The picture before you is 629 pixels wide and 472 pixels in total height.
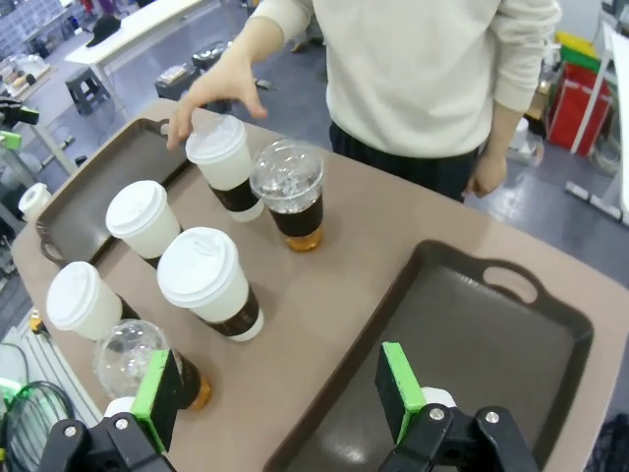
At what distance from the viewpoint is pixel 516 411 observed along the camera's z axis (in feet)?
1.15

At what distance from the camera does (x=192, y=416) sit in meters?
0.42

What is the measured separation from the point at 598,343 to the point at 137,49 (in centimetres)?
489.6

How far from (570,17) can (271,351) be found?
9.163 feet

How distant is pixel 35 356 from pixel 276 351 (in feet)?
2.20

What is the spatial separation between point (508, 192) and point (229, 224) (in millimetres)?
1557

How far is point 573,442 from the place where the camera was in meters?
0.31

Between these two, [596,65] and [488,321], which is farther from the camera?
[596,65]

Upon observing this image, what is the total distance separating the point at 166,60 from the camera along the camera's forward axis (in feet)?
10.25

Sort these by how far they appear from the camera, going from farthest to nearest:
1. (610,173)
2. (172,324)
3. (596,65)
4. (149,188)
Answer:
(610,173) > (596,65) > (172,324) > (149,188)

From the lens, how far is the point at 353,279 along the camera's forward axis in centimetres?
49.4

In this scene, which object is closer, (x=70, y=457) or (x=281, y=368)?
(x=70, y=457)

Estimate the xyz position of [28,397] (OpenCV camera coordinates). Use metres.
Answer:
(-0.670, 0.357, 0.581)

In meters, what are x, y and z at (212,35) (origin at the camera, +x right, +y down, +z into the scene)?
(-1.097, -2.254, 3.259)

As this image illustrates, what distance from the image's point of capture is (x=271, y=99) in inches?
90.12

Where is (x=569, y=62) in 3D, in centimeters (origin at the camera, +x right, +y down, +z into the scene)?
(138.4, -99.4, 138.6)

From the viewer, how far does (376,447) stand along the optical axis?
362 millimetres

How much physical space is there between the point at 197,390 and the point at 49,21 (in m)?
6.82

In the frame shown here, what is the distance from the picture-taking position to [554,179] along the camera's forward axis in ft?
5.33

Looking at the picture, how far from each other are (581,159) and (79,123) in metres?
4.05

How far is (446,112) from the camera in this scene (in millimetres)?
541

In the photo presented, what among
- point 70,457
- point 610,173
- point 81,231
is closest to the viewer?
point 70,457

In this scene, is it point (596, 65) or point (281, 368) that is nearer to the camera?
point (281, 368)
